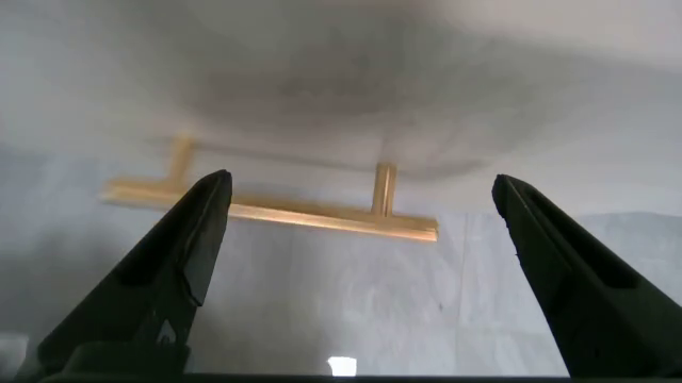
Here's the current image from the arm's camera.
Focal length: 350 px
1. What distance separates pixel <82, 229> from the camera?
520 millimetres
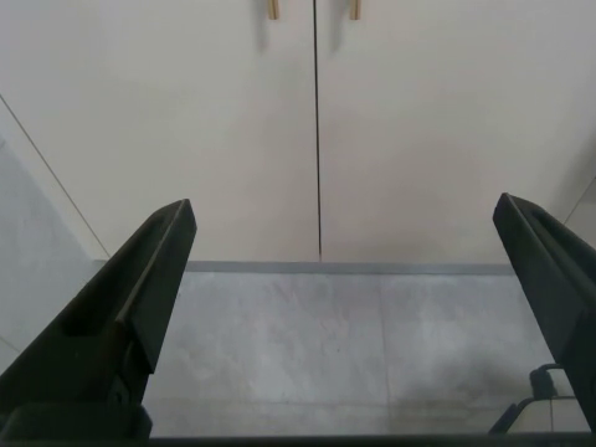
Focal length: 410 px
2. What distance separates pixel <509, 391> from the camera?
647 millimetres
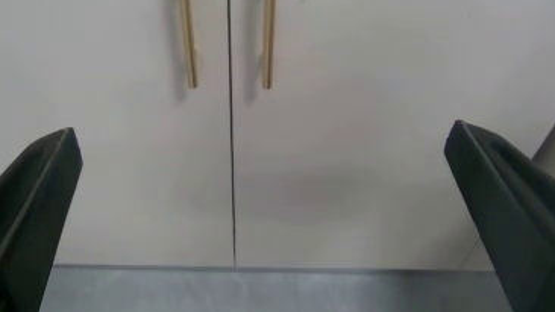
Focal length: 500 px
3. What distance separates the cabinet doors located at <231, 112> from the camera?
584 millimetres
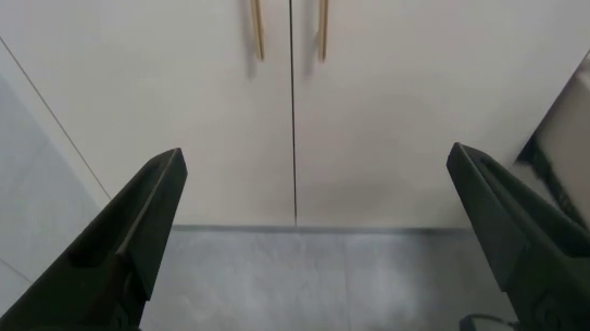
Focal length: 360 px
4. What distance separates pixel <432, 43> from the camera?
468 millimetres
